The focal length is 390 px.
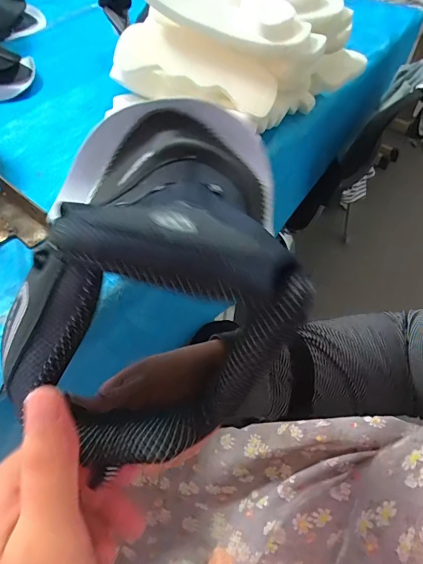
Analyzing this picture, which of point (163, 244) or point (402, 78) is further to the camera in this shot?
point (402, 78)

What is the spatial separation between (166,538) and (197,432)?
18.70 inches

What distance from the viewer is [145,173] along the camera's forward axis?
0.980 ft

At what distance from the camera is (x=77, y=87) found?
76.3 centimetres

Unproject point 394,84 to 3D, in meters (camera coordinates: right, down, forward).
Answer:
(0.448, -0.482, 0.960)

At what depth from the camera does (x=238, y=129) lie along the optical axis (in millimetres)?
342

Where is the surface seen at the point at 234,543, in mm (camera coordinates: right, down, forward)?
(26, 299, 449)

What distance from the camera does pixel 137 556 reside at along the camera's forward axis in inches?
20.90

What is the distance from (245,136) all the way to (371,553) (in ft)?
1.05

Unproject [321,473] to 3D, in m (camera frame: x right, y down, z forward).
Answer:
(0.127, 0.220, 0.453)

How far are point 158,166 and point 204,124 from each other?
0.07 meters

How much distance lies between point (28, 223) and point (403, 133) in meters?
2.51

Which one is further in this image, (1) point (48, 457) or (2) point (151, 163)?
(2) point (151, 163)

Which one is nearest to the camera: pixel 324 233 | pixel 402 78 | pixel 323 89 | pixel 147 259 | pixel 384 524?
pixel 147 259

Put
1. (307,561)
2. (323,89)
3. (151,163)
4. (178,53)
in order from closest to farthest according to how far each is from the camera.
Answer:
(151,163), (307,561), (178,53), (323,89)

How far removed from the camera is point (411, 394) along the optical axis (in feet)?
1.21

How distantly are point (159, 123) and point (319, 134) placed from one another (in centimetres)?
62.5

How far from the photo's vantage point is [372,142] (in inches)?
40.59

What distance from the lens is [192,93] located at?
2.012 ft

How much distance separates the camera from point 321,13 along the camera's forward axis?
23.94 inches

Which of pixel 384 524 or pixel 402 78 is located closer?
pixel 384 524

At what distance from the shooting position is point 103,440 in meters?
0.18

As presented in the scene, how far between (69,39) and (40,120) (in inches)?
13.93
